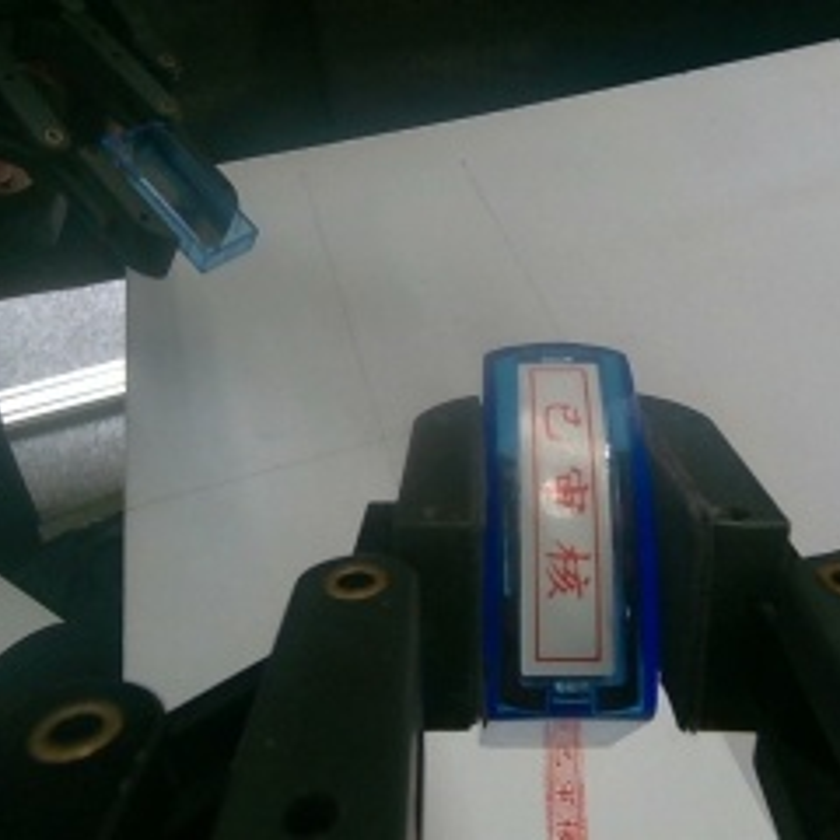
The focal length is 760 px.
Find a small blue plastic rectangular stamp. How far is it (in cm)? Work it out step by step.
Pixel: (568, 516)
Edge pixels: (568, 344), (572, 715)
Apparent size = √((572 − 568)² + (715 − 344)²) = 371 px
True size ≈ 4.6 cm
Distance from the camera = focal length × true size ÷ apparent size = 760 × 4.6 ÷ 371 = 9.4 cm
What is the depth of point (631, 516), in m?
0.088
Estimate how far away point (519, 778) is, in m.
0.230
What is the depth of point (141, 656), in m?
0.263
